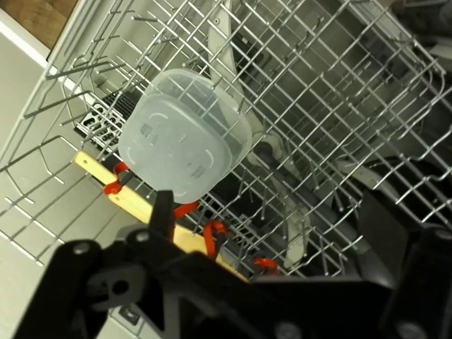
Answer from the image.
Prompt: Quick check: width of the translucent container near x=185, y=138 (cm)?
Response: 14.1cm

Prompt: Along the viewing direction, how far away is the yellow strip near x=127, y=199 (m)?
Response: 0.581m

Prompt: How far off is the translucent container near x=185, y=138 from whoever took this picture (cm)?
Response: 42.5cm

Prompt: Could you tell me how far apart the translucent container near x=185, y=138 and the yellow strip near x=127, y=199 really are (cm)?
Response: 20.8cm

